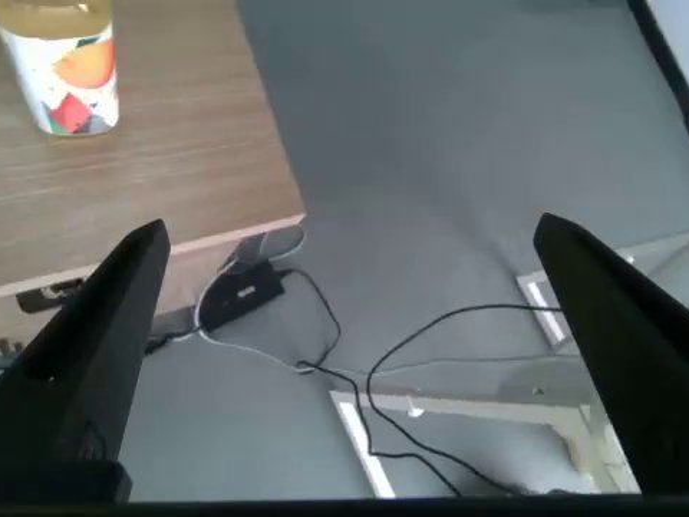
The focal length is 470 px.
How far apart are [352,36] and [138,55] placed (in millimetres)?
1181

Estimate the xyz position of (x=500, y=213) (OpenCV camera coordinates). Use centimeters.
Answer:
(49.7, -14.7, 155.5)

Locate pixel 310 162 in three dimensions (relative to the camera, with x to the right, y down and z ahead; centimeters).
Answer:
(-9.7, -26.6, 130.2)

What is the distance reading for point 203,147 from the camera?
39.7cm

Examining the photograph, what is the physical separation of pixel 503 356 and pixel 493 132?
737 millimetres

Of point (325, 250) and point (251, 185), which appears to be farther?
point (325, 250)

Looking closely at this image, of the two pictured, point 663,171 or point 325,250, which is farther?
point 663,171

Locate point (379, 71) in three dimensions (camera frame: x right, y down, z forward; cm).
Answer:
(10.5, -58.0, 145.9)

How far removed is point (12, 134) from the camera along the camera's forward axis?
0.333 m

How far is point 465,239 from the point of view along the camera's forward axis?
1.477 metres

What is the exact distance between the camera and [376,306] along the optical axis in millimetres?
1295

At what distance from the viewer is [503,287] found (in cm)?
149.9

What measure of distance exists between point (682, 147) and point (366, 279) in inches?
64.50

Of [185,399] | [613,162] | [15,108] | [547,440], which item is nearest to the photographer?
[15,108]

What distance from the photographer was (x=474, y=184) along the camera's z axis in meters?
1.535

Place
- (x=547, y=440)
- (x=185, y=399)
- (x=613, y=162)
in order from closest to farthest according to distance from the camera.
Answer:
(x=185, y=399)
(x=547, y=440)
(x=613, y=162)

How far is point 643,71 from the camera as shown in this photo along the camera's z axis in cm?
204.7

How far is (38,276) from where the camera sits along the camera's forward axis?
32.2cm

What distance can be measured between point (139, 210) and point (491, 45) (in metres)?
1.654

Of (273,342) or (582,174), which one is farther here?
(582,174)

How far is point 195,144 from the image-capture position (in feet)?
1.295

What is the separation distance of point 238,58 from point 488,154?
4.251ft

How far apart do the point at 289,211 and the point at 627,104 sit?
6.651 feet
